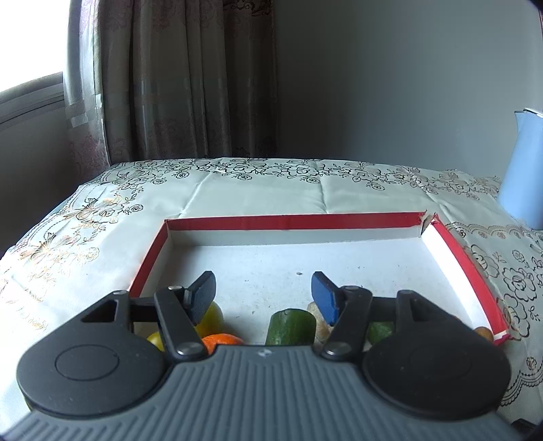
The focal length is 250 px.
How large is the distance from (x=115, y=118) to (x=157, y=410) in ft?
2.181

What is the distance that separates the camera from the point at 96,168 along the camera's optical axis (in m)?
0.559

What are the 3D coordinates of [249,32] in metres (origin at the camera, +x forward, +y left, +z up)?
(0.863, 0.061, 0.772)

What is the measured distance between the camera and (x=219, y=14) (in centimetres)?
64.3

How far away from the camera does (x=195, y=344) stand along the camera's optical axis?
6.3 cm

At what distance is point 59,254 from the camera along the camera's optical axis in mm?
252

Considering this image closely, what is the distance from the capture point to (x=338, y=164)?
49.4 cm

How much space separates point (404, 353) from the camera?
52 mm

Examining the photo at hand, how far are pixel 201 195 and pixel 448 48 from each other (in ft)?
3.458

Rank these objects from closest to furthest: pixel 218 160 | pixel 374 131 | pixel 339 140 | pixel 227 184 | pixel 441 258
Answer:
pixel 441 258, pixel 227 184, pixel 218 160, pixel 374 131, pixel 339 140

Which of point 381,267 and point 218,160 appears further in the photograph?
point 218,160

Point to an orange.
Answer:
(221, 340)

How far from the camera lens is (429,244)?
0.849 feet

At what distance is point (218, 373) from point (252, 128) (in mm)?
1132

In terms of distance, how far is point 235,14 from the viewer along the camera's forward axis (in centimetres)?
78.9

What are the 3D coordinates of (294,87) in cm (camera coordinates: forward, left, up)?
(106.4, -13.9, 59.6)

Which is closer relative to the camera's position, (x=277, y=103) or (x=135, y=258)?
(x=135, y=258)

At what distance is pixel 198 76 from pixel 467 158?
1053 millimetres
